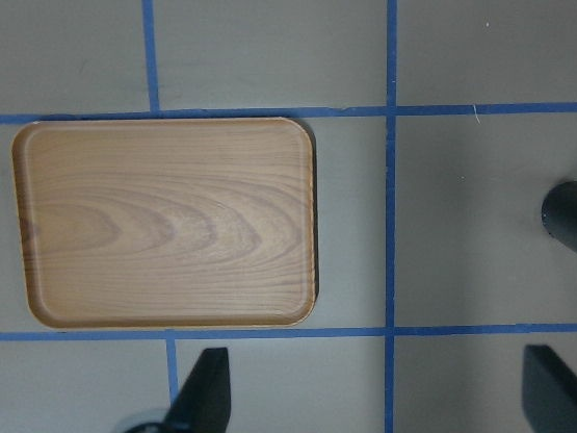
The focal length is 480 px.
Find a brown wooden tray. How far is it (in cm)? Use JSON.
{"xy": [160, 224], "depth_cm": 51.0}
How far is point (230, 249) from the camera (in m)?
0.51
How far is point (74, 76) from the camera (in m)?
0.49
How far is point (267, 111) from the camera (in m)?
0.49
